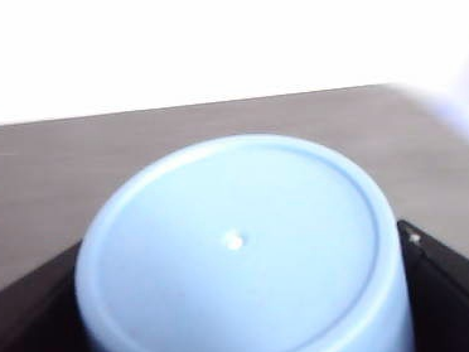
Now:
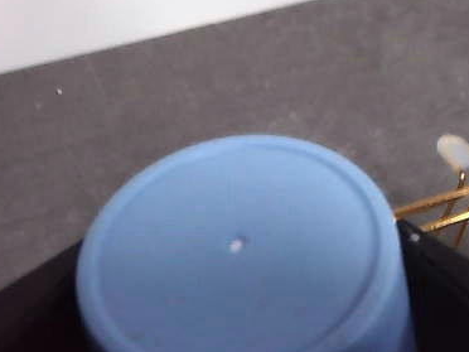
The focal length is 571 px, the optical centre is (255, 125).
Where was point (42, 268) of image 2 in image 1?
on the gripper
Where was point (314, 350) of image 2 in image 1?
moved
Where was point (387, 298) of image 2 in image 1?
moved
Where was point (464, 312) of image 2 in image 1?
on the gripper
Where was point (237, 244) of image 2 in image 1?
moved
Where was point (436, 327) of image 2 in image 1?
on the gripper
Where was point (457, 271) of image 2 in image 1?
on the gripper
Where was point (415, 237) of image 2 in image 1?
on the gripper
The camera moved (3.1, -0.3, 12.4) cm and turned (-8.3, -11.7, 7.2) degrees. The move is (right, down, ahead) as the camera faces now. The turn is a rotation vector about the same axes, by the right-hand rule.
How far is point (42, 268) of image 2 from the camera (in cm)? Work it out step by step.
Match in image 1: it moves with the camera, so can't triangulate
Depth by eye ~ 10.7 cm
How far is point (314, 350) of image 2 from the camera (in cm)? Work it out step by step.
Match in image 1: it moved, so can't triangulate
Depth by eye ~ 8.4 cm
